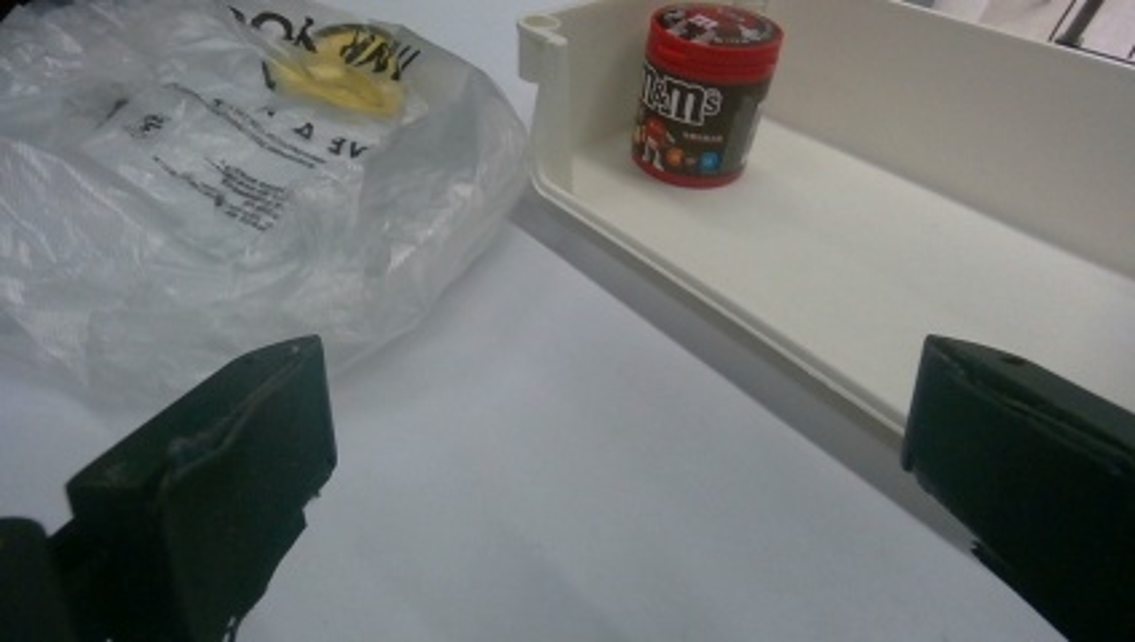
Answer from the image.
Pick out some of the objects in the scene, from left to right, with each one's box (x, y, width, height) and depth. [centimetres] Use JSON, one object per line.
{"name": "clear plastic bag", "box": [0, 0, 525, 399], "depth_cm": 28.6}
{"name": "yellow object", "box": [270, 24, 134, 94], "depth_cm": 35.9}
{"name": "white plastic tray", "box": [519, 0, 616, 433], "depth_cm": 33.1}
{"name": "red brown candy jar", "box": [632, 3, 152, 184], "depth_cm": 26.7}

